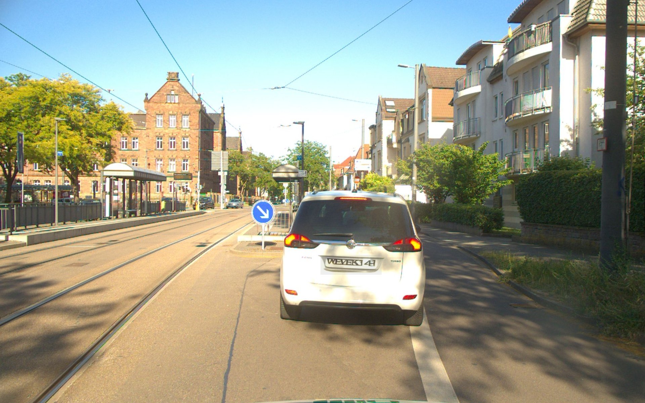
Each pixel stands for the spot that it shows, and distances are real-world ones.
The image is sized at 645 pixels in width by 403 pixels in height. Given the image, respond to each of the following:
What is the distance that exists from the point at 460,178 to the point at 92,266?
21.0m

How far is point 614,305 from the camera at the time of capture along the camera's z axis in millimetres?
7064

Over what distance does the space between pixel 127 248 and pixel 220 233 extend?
7212 millimetres

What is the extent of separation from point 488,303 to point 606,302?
1879mm

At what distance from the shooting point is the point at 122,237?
21439mm

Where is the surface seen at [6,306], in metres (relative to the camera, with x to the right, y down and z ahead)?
(-4.57, 1.46, 7.70)

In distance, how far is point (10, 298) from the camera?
331 inches

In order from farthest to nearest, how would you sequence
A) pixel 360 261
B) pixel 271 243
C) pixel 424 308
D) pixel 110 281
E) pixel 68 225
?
pixel 68 225 → pixel 271 243 → pixel 110 281 → pixel 424 308 → pixel 360 261

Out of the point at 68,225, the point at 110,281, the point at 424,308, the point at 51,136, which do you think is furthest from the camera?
the point at 51,136

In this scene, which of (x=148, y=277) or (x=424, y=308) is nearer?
(x=424, y=308)

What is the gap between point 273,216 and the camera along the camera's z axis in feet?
49.4

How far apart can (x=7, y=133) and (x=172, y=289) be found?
1998 inches

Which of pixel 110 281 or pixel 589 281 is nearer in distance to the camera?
pixel 589 281

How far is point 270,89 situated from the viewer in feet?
70.1

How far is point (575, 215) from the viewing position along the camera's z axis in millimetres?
15783

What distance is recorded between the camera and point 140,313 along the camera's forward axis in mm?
7244

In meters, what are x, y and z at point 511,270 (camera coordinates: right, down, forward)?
(3.94, 1.48, 11.64)

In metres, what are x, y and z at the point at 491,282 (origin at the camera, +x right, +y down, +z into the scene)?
(3.24, 1.60, 10.75)

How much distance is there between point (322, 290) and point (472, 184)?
23790 millimetres

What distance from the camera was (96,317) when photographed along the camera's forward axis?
7.03m

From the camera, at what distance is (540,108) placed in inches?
1059

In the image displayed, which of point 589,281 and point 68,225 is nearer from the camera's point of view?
point 589,281

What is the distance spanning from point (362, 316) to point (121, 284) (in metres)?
4.84
